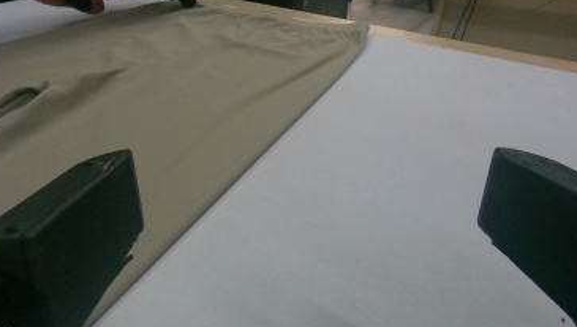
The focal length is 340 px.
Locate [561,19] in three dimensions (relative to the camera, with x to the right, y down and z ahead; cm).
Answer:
(92.7, -48.8, 116.9)

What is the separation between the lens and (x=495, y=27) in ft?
4.23

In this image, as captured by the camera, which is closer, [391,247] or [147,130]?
[391,247]

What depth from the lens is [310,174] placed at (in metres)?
0.20

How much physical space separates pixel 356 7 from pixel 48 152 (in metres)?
3.36

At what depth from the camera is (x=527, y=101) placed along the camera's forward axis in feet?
0.89

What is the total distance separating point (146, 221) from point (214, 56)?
0.22 metres

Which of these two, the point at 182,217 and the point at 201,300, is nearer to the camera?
the point at 201,300

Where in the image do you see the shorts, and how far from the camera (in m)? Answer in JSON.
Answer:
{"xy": [147, 81], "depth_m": 0.300}

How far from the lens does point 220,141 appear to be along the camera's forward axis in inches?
9.10

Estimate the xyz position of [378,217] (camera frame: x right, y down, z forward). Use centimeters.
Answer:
(4.6, 2.7, 17.5)

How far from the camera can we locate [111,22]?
436mm

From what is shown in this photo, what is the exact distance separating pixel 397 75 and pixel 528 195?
0.26m

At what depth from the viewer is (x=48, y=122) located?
24.7 cm

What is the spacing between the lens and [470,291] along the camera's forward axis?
14.0 centimetres

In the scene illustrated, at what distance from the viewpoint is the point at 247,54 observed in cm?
35.4

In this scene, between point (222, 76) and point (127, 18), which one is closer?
point (222, 76)
